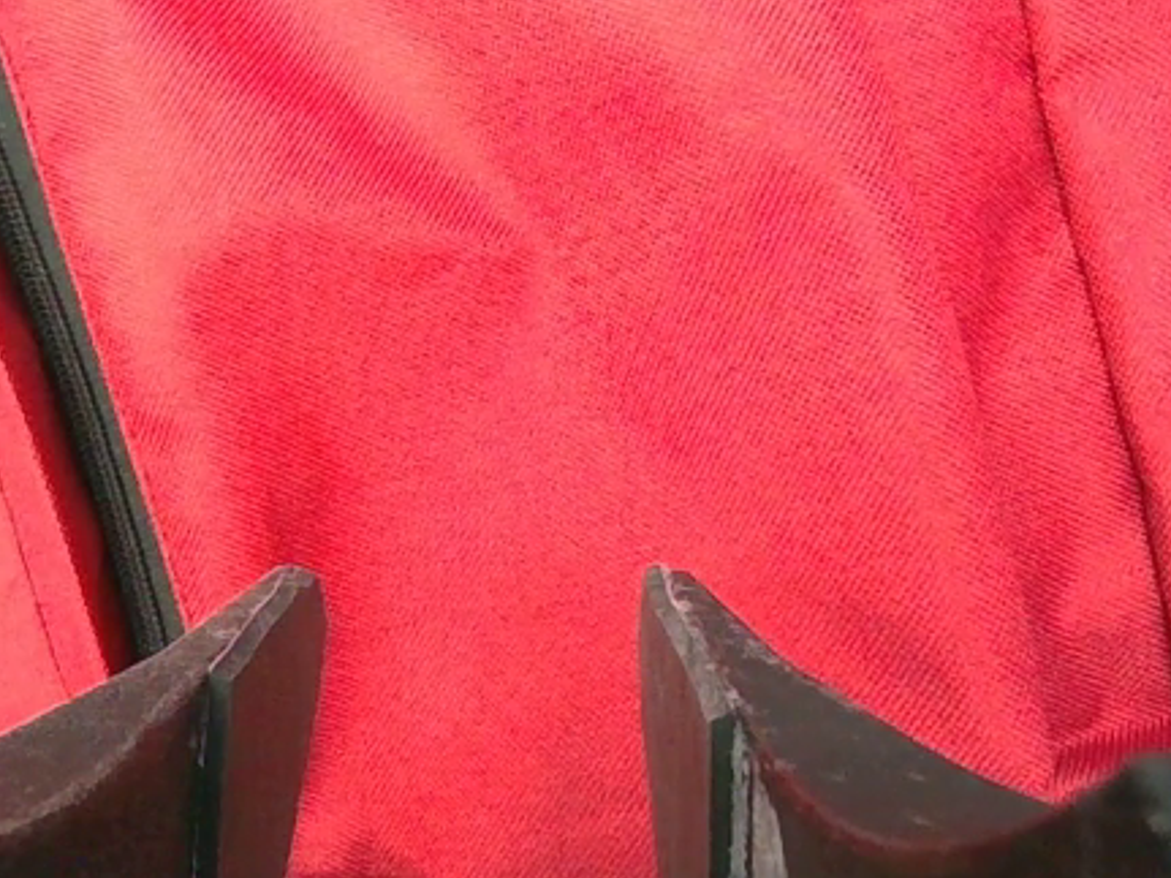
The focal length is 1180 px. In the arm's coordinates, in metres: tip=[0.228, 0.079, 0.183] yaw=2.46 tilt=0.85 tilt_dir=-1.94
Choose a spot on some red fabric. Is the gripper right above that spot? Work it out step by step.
Red fabric: at (604, 199)
Spot straight below the gripper: (598, 532)
Error right in the image ≈ 0.002 m
Error up in the image ≈ 0.057 m
Image right, in the arm's axes = (cos(yaw), sin(yaw)) = (cos(2.46), sin(2.46)) = (-0.777, 0.630)
Image up, in the arm's axes = (-sin(yaw), cos(yaw)) = (-0.630, -0.777)
Move = error right * image right + error up * image up = 0.002 * (-0.777, 0.630) + 0.057 * (-0.630, -0.777) = (-0.037, -0.043) m
Goal = tip + move = (0.228, 0.079) + (-0.037, -0.043) = (0.191, 0.036) m
Length of the move = sqrt((-0.037)^2 + (-0.043)^2) = 0.057 m
Lined up (within 0.02 m)? 0.057 >= 0.02, so no
